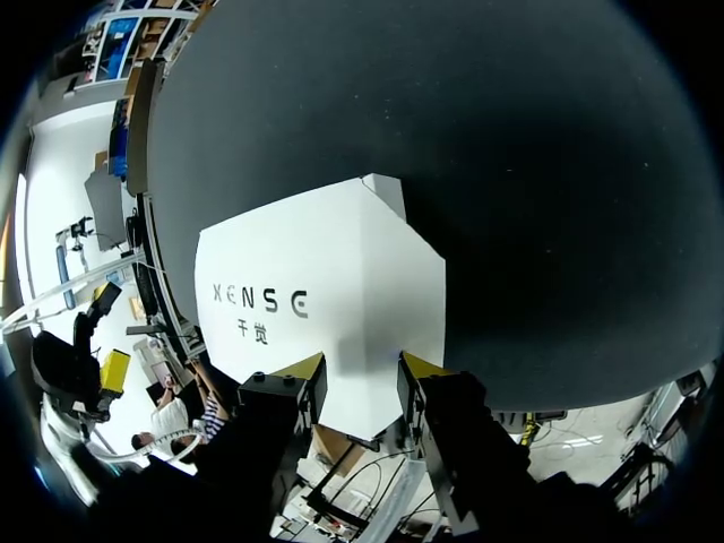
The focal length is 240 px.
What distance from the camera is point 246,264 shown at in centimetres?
16.4

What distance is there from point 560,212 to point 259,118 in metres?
0.244

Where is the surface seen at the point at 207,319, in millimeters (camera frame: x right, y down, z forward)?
(-179, 54, 225)

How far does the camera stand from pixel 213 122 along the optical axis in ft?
0.704

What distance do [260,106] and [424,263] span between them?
0.204 m

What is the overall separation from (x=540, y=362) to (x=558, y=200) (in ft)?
0.325

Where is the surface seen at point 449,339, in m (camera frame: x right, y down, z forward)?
(0.055, 0.044, 0.144)

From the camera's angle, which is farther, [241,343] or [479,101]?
[241,343]

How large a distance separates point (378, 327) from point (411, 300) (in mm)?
22

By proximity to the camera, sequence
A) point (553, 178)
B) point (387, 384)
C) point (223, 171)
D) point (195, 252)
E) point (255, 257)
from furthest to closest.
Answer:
point (195, 252) → point (223, 171) → point (255, 257) → point (387, 384) → point (553, 178)

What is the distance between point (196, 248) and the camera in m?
0.314

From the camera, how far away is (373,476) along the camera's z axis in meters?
1.430

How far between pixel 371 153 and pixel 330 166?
33 mm

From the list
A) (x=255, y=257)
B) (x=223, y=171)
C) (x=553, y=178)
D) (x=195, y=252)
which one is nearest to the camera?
(x=553, y=178)

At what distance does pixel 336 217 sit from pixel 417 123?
0.240 feet

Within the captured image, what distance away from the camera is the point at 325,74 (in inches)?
5.14

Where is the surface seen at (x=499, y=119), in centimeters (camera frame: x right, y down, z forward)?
(7.1, -8.1, 9.2)

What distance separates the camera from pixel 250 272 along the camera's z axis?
0.531ft

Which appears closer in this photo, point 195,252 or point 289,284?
point 289,284

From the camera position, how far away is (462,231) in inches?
4.83

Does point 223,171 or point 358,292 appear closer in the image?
point 358,292

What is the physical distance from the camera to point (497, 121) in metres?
0.093

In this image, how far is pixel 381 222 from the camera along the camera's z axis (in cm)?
11.3
